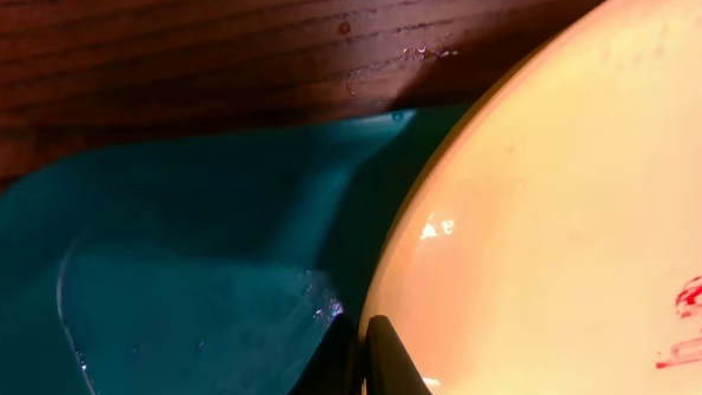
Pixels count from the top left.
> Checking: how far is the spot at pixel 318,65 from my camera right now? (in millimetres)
98 millimetres
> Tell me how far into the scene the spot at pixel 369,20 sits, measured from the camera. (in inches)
3.8 inches
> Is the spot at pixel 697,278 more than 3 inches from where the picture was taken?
yep
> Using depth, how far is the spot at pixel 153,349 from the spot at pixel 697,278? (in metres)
0.171 metres
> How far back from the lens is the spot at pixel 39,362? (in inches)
4.3 inches
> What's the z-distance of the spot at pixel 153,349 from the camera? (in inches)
4.5 inches
